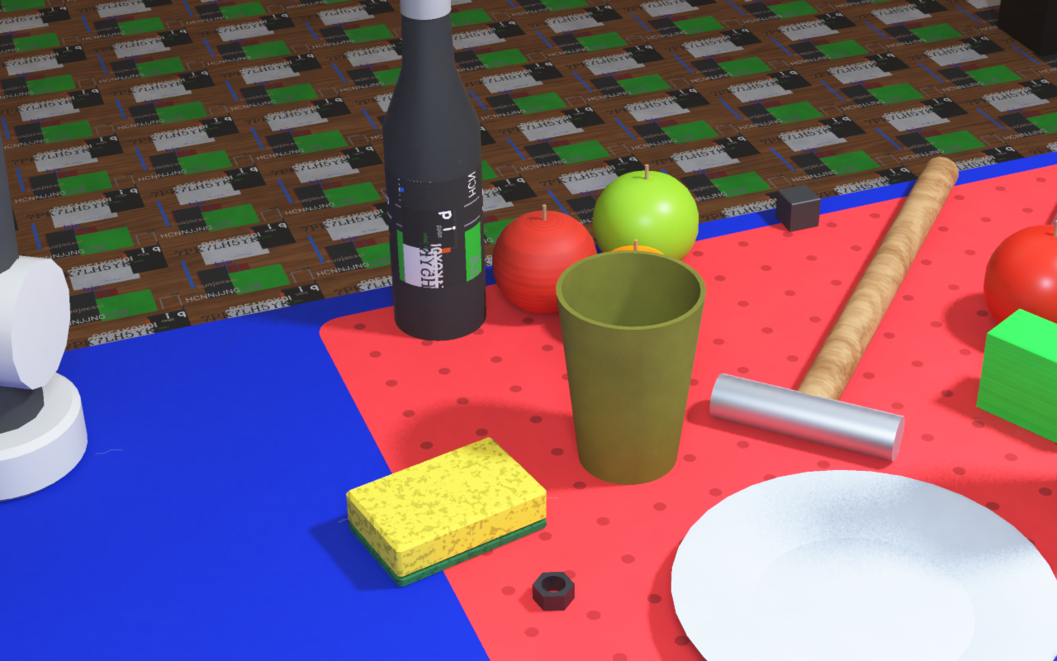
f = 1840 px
In this image, which is closer: the cup located at column 629, row 363 or the cube located at column 798, row 208?
Options: the cup | the cube
the cup
How far is the spot at column 93, row 502 from where the picture was taken?
Options: 616 mm | 1038 mm
1038 mm
what's the real distance the nut located at column 553, row 584 to the cube located at column 798, row 208
Options: 1013 mm | 646 mm | 411 mm
411 mm
If I'm looking through this camera, how far away is the sponge located at column 446, row 511?
Options: 497 mm | 985 mm
985 mm
Where along the depth axis is the nut located at column 553, row 584, counting from the camera?
Options: 661 mm | 968 mm
968 mm
Give me the direct distance from the sponge located at column 446, row 511 to the spot at column 756, row 530.
Options: 80 mm | 168 mm
168 mm
